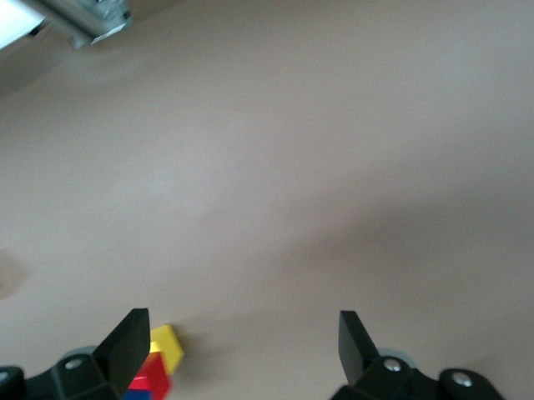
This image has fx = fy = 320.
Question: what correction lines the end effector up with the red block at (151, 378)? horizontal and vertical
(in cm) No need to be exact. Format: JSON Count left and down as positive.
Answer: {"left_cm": 12, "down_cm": 16}

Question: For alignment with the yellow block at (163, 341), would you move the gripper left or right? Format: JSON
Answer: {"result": "left"}

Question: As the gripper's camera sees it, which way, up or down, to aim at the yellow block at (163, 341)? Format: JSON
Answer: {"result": "down"}

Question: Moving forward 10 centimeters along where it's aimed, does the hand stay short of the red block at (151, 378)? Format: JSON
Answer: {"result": true}

